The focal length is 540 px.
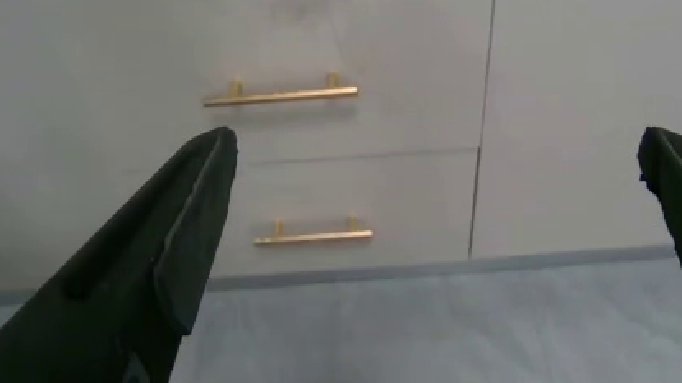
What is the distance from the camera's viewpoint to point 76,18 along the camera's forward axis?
18.72 inches

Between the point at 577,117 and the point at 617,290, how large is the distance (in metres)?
0.326

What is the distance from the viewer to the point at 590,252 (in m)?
0.787

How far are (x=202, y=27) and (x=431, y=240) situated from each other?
1.311 feet

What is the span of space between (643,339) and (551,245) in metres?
0.175

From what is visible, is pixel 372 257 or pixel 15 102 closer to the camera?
pixel 15 102

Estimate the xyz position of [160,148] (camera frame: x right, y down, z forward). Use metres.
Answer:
(-0.189, -0.047, 0.591)

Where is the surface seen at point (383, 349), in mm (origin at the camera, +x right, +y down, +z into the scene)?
(60, 212, 738)

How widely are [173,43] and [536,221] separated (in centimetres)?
48.0

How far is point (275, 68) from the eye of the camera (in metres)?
0.509

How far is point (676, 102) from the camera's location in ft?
1.757

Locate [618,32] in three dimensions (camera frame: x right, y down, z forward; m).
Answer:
(0.262, -0.150, 0.471)

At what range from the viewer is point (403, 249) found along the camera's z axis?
73.5 cm

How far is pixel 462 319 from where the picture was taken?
0.745 m

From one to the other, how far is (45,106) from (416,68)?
36.2cm

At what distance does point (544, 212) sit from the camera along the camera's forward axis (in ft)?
2.200

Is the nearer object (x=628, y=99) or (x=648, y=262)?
(x=628, y=99)

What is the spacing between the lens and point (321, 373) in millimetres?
734

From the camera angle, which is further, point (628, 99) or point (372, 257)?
point (372, 257)

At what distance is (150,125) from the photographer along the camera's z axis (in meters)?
0.566

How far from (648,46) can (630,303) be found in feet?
1.326
